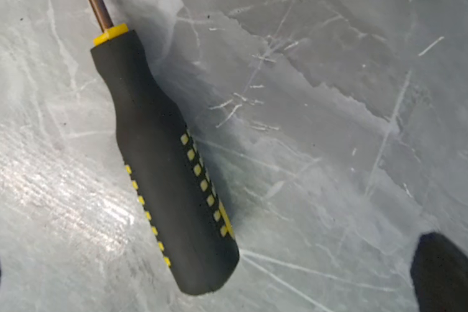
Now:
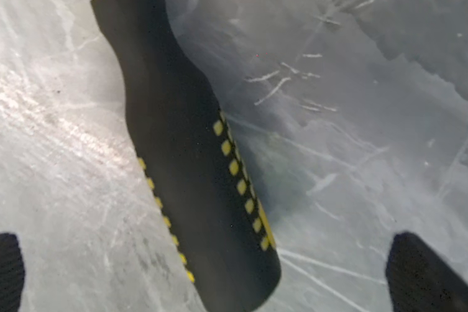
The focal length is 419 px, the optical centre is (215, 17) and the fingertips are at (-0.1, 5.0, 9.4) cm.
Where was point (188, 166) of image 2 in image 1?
[162, 167]
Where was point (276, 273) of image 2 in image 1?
[234, 255]
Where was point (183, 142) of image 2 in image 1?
[159, 150]
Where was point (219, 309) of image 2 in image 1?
[190, 285]
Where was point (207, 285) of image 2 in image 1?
[179, 268]
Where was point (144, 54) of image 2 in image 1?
[129, 85]
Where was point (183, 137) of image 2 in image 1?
[159, 146]
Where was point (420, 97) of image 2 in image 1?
[341, 115]
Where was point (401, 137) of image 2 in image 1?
[330, 148]
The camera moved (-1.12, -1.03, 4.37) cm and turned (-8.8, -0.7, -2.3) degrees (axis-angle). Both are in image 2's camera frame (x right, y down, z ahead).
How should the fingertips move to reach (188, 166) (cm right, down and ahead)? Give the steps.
In image 1: (162, 167)
Lens distortion: small
Corrected for the turn = (162, 167) rotated by (8.8, 0.7, 2.3) degrees = (165, 96)
Disparity in y = 96 - 166 = -70 px
Pixels from centre = 96 - 17 = 79 px
Depth = (focal length * move down - pixels from centre * move ahead) / disparity = (419 * (-1.03) - 79 * 4.37) / (-70) = (-431.57 - 345.23) / (-70) = -776.8 / (-70) = 11.1 cm
Right of the camera ~ -0.7 cm
Down from the camera ~ 3.7 cm
Offset = (right, down, depth) - fingertips = (-0.7, 3.7, 11.1) - (-0.1, 5.0, 9.4) = (-0.6, -1.3, 1.7) cm
Between the fingers? no
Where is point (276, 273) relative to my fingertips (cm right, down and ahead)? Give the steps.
In image 1: (234, 255)
Lens distortion: small
Corrected for the turn = (234, 255) rotated by (8.8, 0.7, 2.3) degrees = (230, 177)
Disparity in y = 177 - 273 = -96 px
Pixels from centre = 177 - 17 = 160 px
Depth = (focal length * move down - pixels from centre * move ahead) / disparity = (419 * (-1.03) - 160 * 4.37) / (-96) = (-431.57 - 699.2) / (-96) = -1130.77 / (-96) = 11.8 cm
Right of the camera ~ 1.7 cm
Down from the camera ~ 6.8 cm
Offset = (right, down, depth) - fingertips = (1.7, 6.8, 11.8) - (-0.1, 5.0, 9.4) = (1.8, 1.8, 2.4) cm
Between the fingers? no
